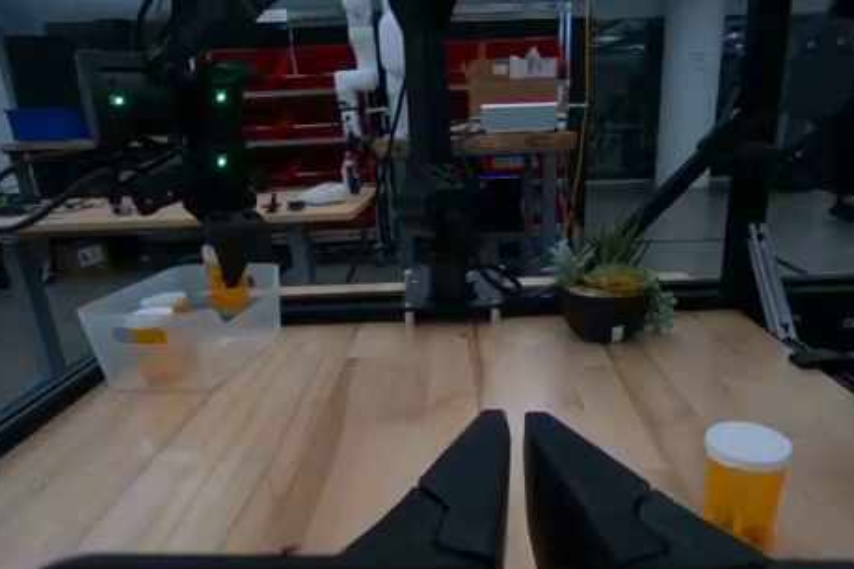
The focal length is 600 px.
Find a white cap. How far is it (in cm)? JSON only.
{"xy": [748, 447], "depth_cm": 33.7}
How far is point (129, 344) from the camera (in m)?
0.577
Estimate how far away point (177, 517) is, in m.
0.399
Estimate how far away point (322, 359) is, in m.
0.651
